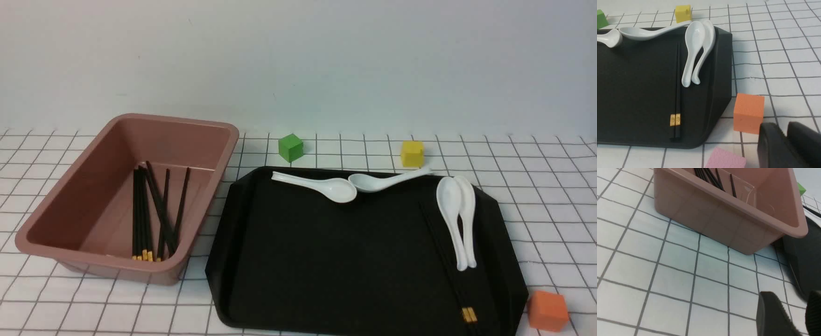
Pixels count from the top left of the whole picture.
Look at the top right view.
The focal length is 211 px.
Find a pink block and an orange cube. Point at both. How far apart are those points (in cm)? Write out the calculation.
Pink block: pixel (723, 161), depth ≈ 21.8 cm
Orange cube: pixel (748, 112), depth ≈ 26.1 cm
Gap across the image ≈ 5.8 cm
Depth gap = 26.1 - 21.8 = 4.3 cm
Total distance = √(gap across the image² + depth gap²) = √(5.8² + 4.3²) = 7.2 cm
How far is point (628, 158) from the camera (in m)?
0.273
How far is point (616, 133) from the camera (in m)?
0.302
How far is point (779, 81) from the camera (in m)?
0.345
